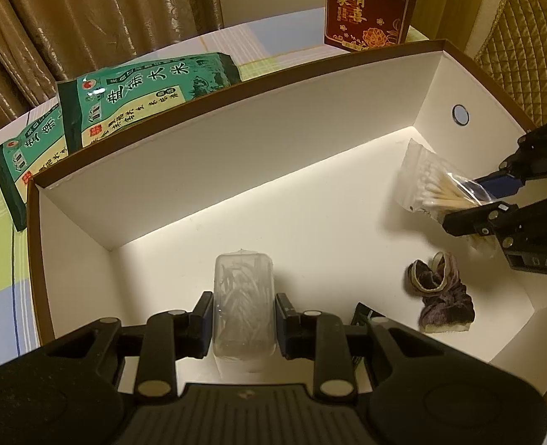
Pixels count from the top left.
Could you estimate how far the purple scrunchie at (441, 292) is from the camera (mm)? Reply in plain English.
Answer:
The purple scrunchie at (441, 292) sits about 190 millimetres away.
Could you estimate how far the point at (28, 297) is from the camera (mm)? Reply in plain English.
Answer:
The point at (28, 297) sits about 215 millimetres away.
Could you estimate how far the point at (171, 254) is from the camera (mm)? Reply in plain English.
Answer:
The point at (171, 254) sits about 239 millimetres away.
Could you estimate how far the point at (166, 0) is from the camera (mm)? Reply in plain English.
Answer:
The point at (166, 0) sits about 953 millimetres away.
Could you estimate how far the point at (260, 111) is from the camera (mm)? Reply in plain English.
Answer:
The point at (260, 111) sits about 189 millimetres away.
